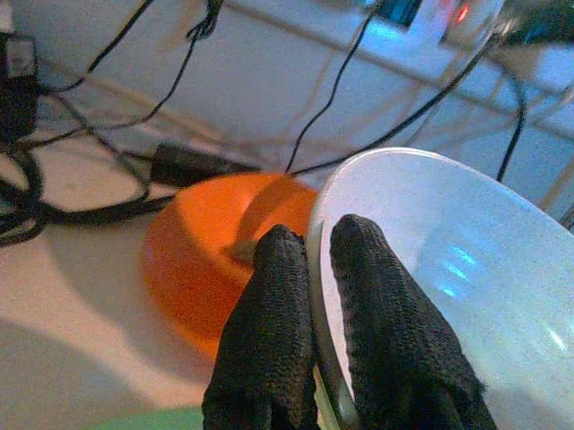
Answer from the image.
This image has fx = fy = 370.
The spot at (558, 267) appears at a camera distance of 16.4 centimeters.
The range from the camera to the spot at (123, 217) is 32.6 centimeters.
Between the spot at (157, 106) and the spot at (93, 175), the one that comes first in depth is the spot at (93, 175).
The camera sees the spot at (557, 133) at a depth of 46.0 centimeters.
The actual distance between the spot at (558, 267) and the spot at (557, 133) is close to 39.1 centimeters.
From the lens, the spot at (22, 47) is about 36.7 centimeters away.
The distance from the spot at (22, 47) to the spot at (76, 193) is 16.7 centimeters.
